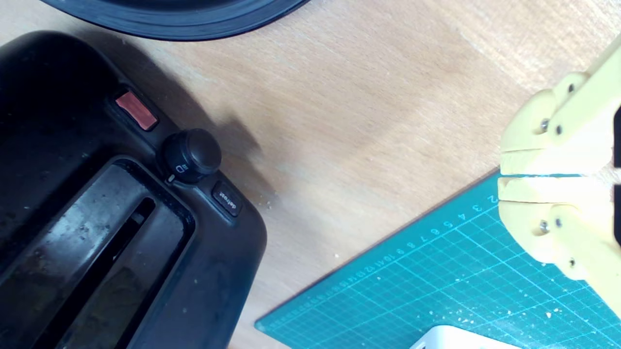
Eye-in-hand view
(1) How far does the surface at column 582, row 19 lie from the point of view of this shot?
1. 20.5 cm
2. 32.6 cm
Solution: 1
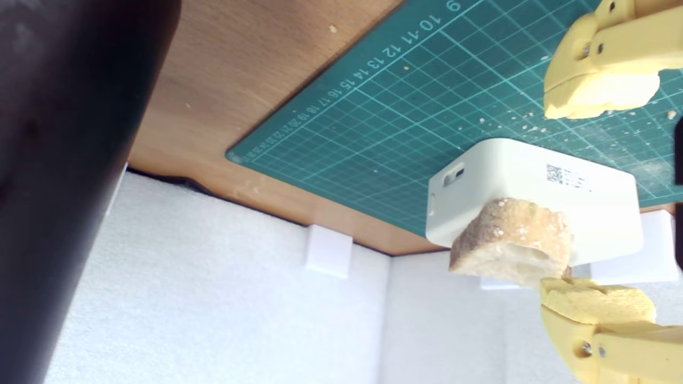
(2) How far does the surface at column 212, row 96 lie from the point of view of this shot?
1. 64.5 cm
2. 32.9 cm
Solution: 2
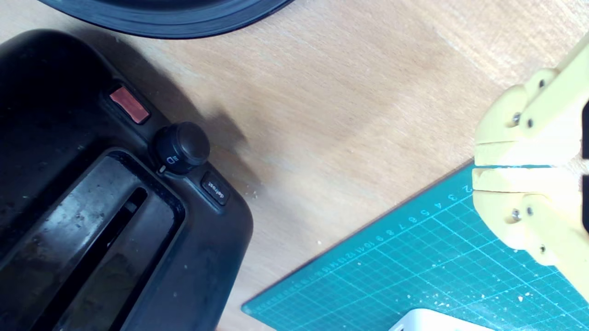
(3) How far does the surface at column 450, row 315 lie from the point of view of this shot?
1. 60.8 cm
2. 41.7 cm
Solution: 2
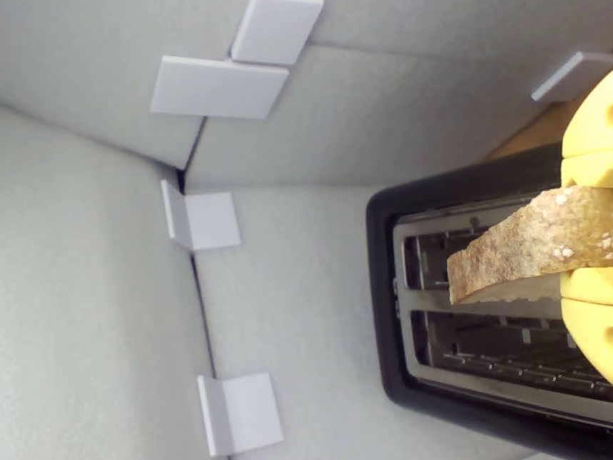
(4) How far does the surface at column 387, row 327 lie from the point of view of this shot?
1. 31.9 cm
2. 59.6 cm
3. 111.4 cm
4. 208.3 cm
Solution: 2
